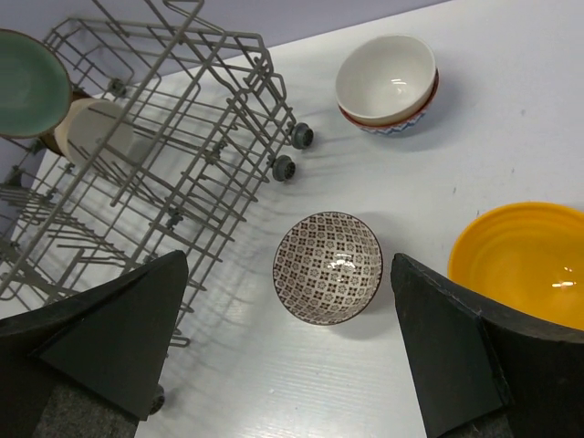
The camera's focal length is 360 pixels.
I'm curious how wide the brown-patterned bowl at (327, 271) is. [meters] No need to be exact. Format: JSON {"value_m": 0.11}
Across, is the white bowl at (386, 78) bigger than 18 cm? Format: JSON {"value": false}
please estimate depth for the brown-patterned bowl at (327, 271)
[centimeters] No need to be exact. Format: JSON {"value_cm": 39}
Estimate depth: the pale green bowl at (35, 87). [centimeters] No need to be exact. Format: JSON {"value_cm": 43}
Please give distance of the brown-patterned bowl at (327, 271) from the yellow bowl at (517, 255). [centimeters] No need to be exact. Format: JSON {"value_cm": 18}
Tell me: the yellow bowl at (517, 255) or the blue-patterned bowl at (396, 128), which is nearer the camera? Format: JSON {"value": "yellow bowl"}
